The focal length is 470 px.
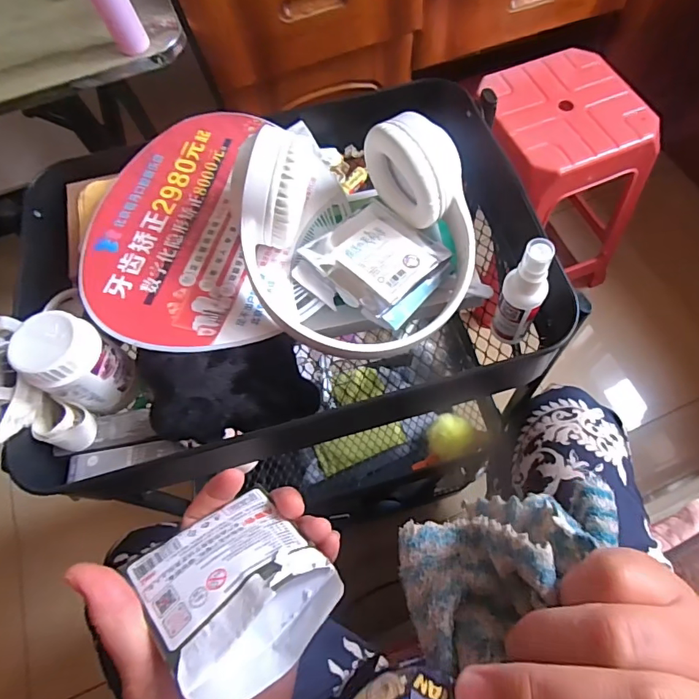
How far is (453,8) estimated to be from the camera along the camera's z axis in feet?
2.61

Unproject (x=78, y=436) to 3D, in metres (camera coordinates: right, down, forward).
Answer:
(-0.194, 0.062, 0.361)

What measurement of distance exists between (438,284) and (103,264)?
0.849ft

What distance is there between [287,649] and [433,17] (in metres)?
0.94

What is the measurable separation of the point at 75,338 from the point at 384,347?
0.692 ft

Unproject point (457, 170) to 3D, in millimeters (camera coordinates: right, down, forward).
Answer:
(86, -143, 363)

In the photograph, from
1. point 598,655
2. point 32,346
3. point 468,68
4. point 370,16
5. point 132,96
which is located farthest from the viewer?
point 132,96

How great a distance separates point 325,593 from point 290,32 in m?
0.77

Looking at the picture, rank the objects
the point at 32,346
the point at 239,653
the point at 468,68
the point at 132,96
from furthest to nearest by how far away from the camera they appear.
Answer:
the point at 132,96 > the point at 468,68 > the point at 32,346 > the point at 239,653

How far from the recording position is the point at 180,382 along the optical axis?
13.19 inches

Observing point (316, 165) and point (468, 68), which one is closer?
point (316, 165)

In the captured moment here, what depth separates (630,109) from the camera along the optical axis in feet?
2.78

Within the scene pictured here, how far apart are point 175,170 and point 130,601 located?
0.33 metres

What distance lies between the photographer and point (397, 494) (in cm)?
87.8

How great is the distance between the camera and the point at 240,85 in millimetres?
769

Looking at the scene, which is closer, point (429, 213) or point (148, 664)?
point (148, 664)

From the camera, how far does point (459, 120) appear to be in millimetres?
436

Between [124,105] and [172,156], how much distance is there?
2.999 feet

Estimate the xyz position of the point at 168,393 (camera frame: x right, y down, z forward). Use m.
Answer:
(-0.123, 0.029, 0.339)

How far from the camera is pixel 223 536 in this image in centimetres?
26.5

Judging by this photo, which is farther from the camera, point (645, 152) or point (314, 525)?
point (645, 152)

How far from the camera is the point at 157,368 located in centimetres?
34.4

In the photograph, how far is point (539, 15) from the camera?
88.3 centimetres
